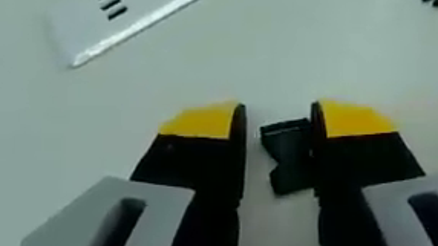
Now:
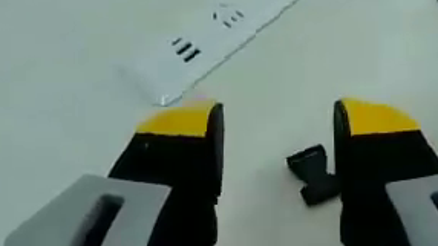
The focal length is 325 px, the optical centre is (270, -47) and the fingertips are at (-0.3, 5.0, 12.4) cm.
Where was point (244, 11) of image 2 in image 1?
out of view
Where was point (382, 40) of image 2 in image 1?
[343, 26]
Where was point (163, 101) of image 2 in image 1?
[76, 61]
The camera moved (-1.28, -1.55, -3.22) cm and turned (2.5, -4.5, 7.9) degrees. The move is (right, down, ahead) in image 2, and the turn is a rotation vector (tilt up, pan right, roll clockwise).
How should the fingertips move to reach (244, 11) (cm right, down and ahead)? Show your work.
In image 1: out of view, so can't triangulate
Depth by eye ≈ 23.9 cm
Right of the camera = (x - centre x) * depth / focal length = (244 - 270) * 23.9 / 325 = -1.9 cm
Down from the camera = (y - centre y) * depth / focal length = (11 - (-47)) * 23.9 / 325 = 4.3 cm
Offset = (right, down, depth) - fingertips = (-1.9, 4.3, 23.9) - (-0.3, 5.0, 12.4) = (-1.6, -0.7, 11.5) cm
Between the fingers? no
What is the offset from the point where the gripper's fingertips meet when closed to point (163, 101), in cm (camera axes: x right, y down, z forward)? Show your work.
In image 1: (76, 61)
Lens distortion: too large to triangulate
Depth by eye ≈ 17.7 cm
Right of the camera ≈ -6.6 cm
Down from the camera ≈ 9.1 cm
Offset = (right, down, depth) - fingertips = (-6.6, 9.1, 17.7) - (-0.3, 5.0, 12.4) = (-6.3, 4.1, 5.3) cm
Between the fingers? no
